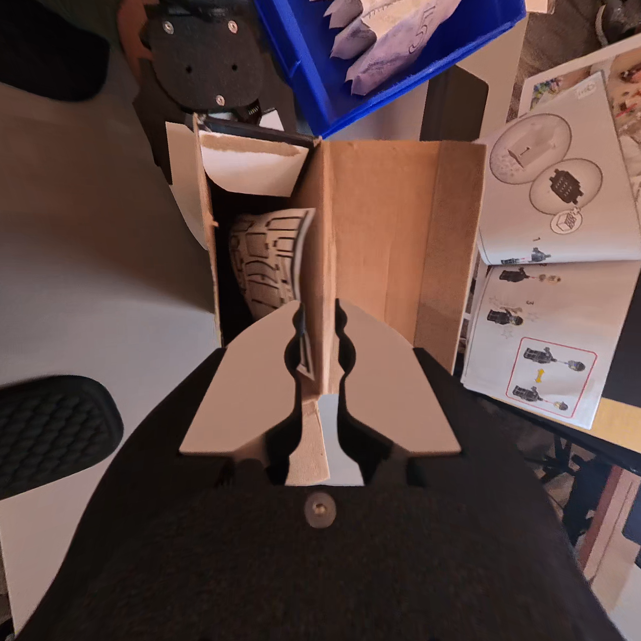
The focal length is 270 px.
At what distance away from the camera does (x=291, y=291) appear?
0.527 ft

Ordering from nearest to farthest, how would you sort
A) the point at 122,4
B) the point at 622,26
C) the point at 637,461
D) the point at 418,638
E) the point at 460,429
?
the point at 418,638
the point at 460,429
the point at 122,4
the point at 637,461
the point at 622,26

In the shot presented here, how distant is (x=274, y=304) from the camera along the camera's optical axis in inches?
7.18

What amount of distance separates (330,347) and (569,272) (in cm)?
30.2

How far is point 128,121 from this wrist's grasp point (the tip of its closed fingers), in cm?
34.2

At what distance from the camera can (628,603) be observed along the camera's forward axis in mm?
2697

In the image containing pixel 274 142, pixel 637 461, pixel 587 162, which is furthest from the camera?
pixel 637 461

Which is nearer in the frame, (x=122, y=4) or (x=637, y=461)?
(x=122, y=4)

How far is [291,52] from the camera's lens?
26.5 cm

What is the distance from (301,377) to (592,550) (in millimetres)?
1871

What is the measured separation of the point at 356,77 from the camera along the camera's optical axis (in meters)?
0.323

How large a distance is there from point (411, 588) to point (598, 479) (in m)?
1.904

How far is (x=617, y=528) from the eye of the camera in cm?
128.3

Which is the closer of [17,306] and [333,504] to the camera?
[333,504]

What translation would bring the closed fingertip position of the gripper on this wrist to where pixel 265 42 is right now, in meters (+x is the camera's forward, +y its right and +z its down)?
(0.167, -0.063, -0.313)

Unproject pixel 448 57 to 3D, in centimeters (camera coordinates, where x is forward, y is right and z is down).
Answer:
(28.2, 13.5, -27.6)

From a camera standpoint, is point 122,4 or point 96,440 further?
point 96,440

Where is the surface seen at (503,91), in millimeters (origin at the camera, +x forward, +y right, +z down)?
(498, 339, -424)

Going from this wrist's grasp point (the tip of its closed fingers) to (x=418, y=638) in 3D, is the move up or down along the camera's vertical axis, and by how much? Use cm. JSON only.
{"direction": "down", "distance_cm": 5.1}

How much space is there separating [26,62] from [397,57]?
382 mm

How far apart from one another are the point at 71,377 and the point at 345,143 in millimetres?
399

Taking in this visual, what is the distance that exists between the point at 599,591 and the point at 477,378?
2.094 metres

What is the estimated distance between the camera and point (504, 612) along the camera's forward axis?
0.038m

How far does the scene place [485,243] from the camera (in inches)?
12.48

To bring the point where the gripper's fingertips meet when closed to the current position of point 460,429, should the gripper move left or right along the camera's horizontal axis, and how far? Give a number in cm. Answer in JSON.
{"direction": "right", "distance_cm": 3.5}

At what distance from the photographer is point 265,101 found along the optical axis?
20.4 cm

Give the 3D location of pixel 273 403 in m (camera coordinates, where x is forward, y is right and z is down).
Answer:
(0.075, -0.013, 0.023)
